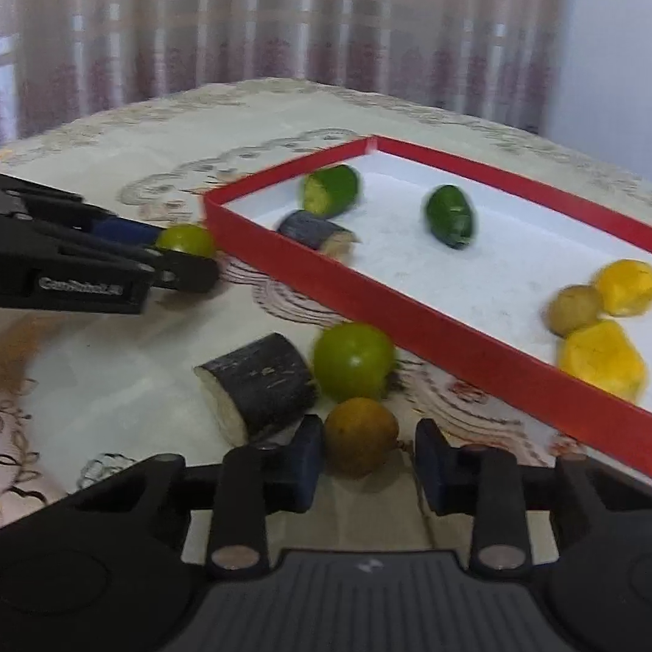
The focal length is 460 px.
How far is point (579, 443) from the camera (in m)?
0.177
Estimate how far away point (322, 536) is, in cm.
14.1
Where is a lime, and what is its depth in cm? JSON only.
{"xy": [448, 209], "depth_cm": 28.1}
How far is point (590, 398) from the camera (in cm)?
16.0
